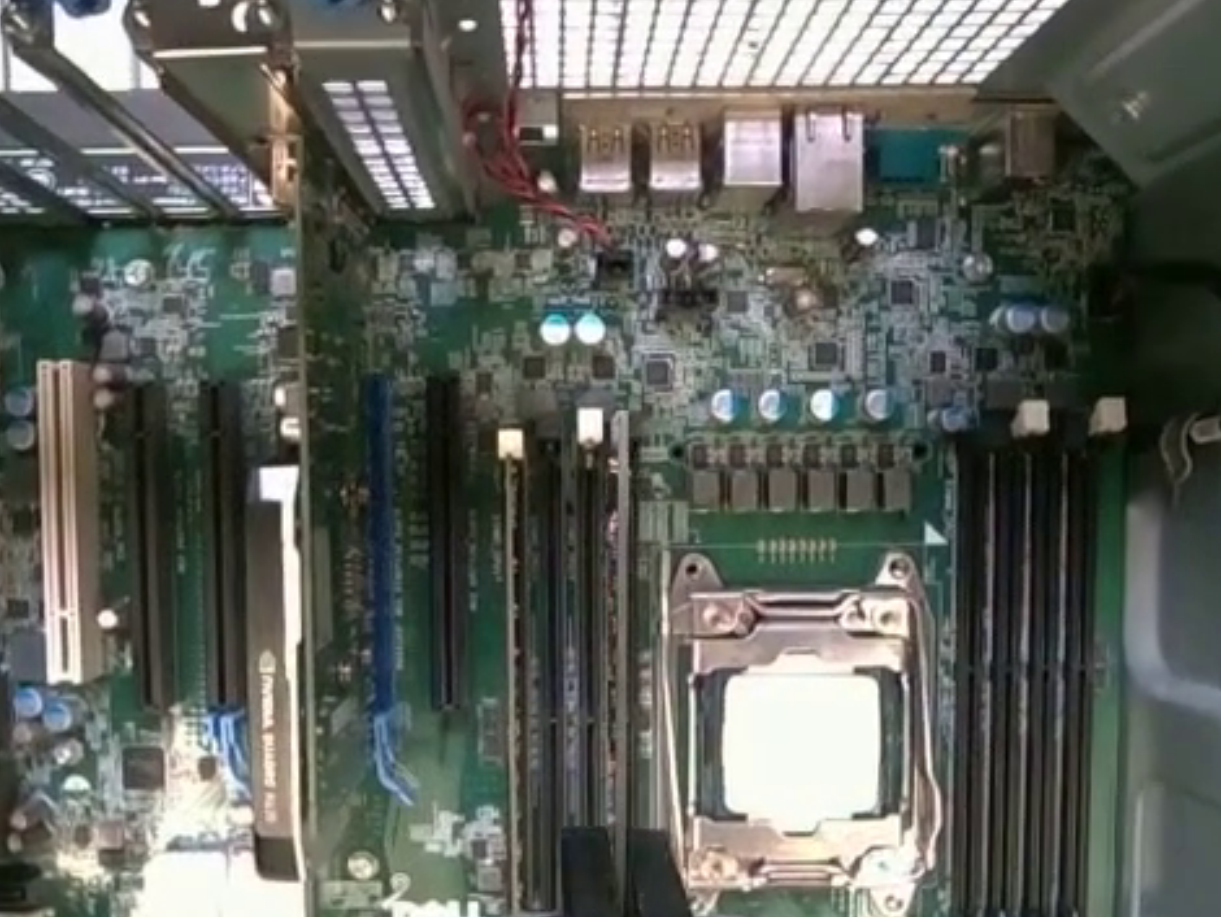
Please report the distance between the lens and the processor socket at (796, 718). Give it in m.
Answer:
It's 0.277m away.
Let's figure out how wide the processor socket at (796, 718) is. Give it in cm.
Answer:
Probably around 7.3cm.
